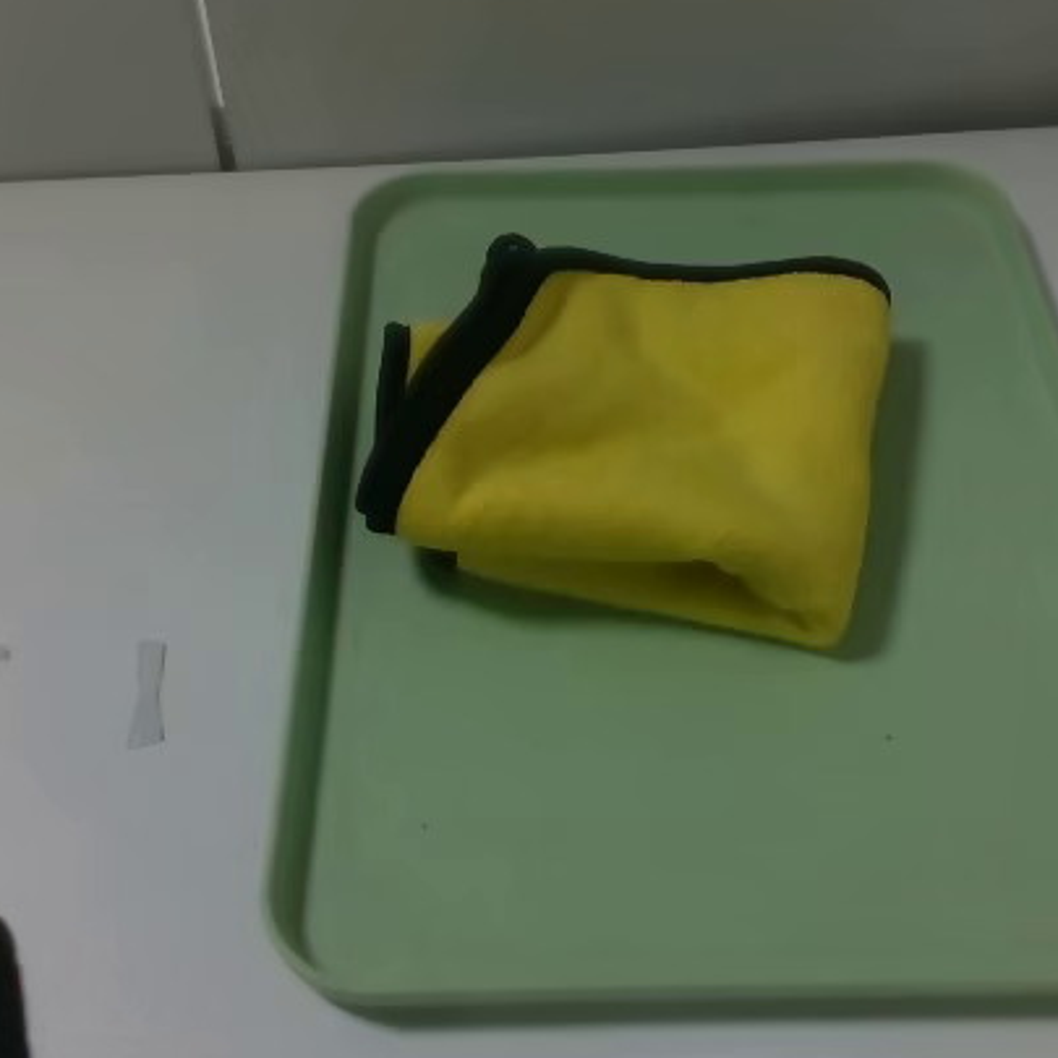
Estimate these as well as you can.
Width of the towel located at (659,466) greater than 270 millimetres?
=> no
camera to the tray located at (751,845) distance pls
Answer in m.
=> 0.438 metres
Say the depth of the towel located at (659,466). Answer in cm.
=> 49.3 centimetres
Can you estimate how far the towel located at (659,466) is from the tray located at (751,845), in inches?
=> 4.9 inches
